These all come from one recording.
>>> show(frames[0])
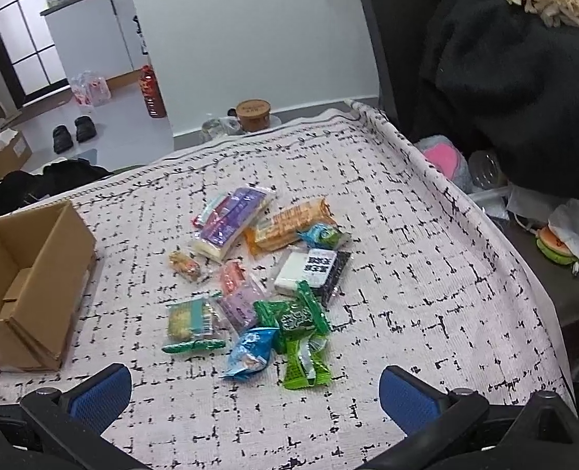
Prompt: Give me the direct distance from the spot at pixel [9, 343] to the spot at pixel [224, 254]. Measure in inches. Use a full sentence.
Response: The distance separating the spot at pixel [9, 343] and the spot at pixel [224, 254] is roughly 10.4 inches.

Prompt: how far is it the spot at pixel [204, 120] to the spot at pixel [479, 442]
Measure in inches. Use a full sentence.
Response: A straight line from the spot at pixel [204, 120] to the spot at pixel [479, 442] would be 64.2 inches long.

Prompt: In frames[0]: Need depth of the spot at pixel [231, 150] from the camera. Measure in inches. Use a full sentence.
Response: The distance between the lens and the spot at pixel [231, 150] is 24.3 inches.

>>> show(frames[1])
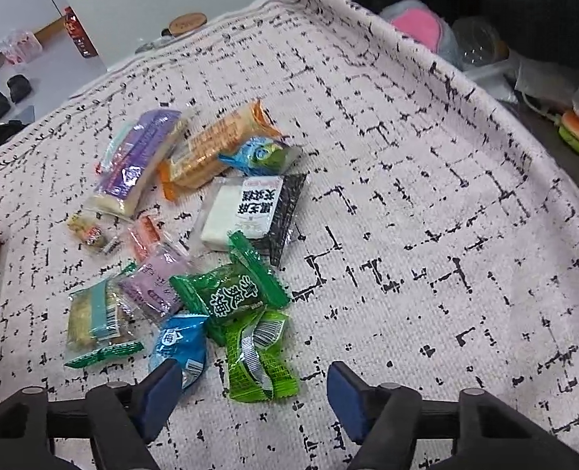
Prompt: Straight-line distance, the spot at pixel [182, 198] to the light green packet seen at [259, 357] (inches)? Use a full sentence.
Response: distance from the spot at pixel [182, 198] to the light green packet seen at [259, 357] is roughly 6.6 inches

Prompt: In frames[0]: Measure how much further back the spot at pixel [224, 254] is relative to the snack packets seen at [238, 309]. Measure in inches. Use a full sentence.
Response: How much farther the spot at pixel [224, 254] is than the snack packets seen at [238, 309] from the camera: 3.4 inches.

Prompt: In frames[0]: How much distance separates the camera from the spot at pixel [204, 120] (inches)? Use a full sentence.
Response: From where the picture was taken, the spot at pixel [204, 120] is about 61.5 inches away.

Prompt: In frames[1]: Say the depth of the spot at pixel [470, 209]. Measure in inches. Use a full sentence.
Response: The spot at pixel [470, 209] lies at roughly 9.3 inches from the camera.

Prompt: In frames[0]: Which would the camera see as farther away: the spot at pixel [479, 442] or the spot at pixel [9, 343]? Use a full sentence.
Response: Of the spot at pixel [479, 442] and the spot at pixel [9, 343], the more distant from the viewpoint is the spot at pixel [9, 343].

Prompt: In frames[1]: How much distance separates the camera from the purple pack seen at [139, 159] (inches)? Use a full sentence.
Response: The camera is separated from the purple pack seen at [139, 159] by 12.2 inches.

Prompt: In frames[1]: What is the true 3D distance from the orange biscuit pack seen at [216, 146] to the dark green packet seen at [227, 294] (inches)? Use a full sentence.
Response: The Euclidean distance from the orange biscuit pack seen at [216, 146] to the dark green packet seen at [227, 294] measures 5.0 inches.

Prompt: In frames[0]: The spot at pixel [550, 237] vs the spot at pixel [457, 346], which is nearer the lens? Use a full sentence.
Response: Looking at the spot at pixel [550, 237] and the spot at pixel [457, 346], the camera sits closer to the spot at pixel [457, 346].

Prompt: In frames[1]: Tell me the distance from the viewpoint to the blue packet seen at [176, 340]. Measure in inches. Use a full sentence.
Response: As far as I can tell, the blue packet seen at [176, 340] is 8.3 inches from the camera.

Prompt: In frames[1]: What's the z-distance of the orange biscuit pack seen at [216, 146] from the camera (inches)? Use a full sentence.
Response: The z-distance from the camera to the orange biscuit pack seen at [216, 146] is 11.5 inches.

